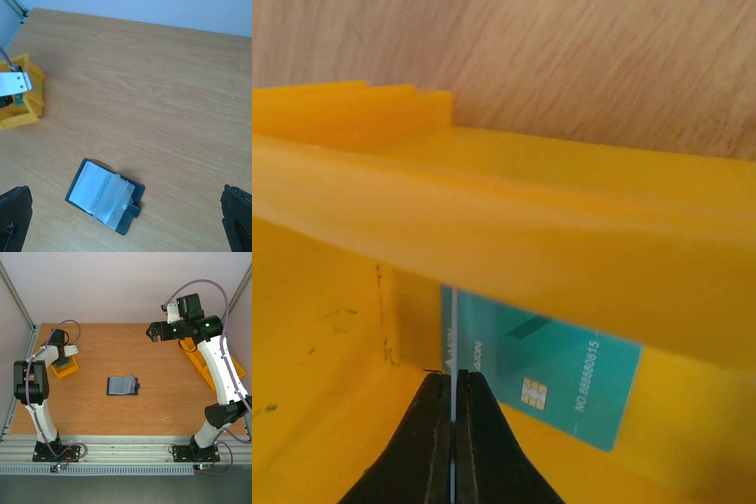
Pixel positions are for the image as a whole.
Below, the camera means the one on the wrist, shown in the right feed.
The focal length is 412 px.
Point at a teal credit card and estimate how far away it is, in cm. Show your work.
Position in the image: (561, 376)
Endpoints: (464, 350), (628, 398)
Apparent span = sqrt((628 - 464)**2 + (398 - 350)**2) = 171 px
True span ~ 5.4 cm
Depth = focal length * true span / apparent span = 412 * 5.4 / 171 = 13.0 cm
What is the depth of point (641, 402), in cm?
11.9
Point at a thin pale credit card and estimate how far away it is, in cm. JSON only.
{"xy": [453, 322], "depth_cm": 14.1}
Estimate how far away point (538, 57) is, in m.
0.103
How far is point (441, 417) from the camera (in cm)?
7.3
